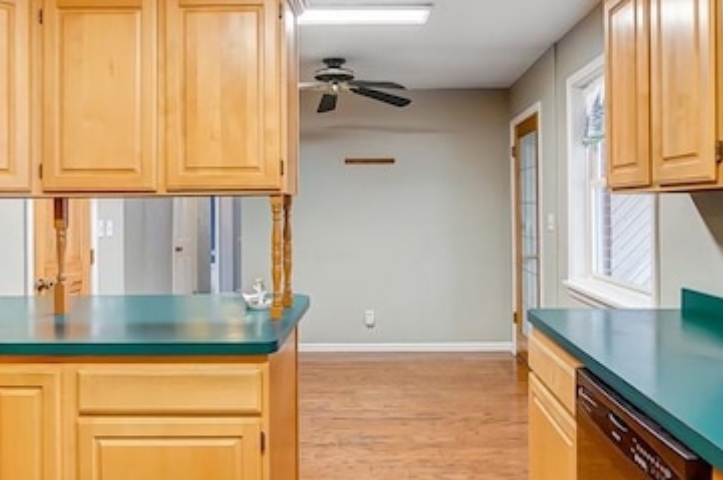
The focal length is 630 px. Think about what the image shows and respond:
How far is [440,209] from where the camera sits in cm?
575

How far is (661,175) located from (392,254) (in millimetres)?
3887

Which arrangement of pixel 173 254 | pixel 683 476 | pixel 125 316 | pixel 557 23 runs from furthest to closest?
pixel 173 254, pixel 557 23, pixel 125 316, pixel 683 476

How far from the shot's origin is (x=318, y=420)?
4.00m

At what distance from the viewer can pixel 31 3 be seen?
2.26 metres

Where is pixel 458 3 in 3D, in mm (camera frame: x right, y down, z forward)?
(517, -1254, 3253)

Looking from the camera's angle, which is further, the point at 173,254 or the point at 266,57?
the point at 173,254

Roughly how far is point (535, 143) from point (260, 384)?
142 inches

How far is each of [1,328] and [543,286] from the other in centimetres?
356

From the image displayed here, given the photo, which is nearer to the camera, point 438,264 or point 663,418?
point 663,418

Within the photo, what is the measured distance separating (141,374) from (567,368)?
1.33m

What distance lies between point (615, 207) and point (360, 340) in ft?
9.49

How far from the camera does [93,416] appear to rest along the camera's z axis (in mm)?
2050

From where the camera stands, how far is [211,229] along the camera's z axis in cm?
602

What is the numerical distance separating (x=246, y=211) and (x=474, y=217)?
2.08m

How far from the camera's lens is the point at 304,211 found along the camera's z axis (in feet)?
18.9

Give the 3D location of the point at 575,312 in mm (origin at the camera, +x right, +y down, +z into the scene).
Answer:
(820, 273, 2414)

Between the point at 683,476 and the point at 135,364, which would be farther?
the point at 135,364

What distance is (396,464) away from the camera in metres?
3.32

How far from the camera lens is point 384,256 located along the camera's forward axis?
5801 mm

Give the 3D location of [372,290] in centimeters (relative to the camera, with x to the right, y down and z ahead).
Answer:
(11, 45, 582)

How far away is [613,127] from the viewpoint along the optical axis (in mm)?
2367

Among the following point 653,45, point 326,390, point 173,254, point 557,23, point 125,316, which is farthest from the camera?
point 173,254
